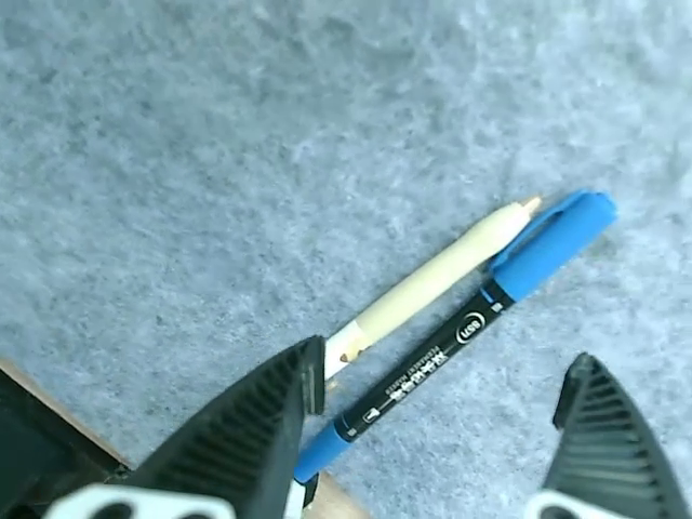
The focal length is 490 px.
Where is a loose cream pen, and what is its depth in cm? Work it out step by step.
Pixel: (434, 283)
Endpoints: (417, 268), (438, 296)
Size in the image = √((438 - 417)² + (296 - 268)²) = 35 px
Real size ≈ 1.1 cm
Depth = focal length · real size / size in the image = 490 · 1.1 / 35 = 15.4 cm
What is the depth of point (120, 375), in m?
0.171
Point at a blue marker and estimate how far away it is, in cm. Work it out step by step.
Pixel: (507, 285)
Endpoints: (308, 445), (604, 195)
Size in the image = √((604 - 308)² + (445 - 195)²) = 387 px
Real size ≈ 12.9 cm
Depth = focal length · real size / size in the image = 490 · 12.9 / 387 = 16.3 cm
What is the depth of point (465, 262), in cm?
15.0
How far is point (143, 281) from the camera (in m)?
0.160
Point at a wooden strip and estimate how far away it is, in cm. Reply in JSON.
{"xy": [64, 415], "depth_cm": 17.6}
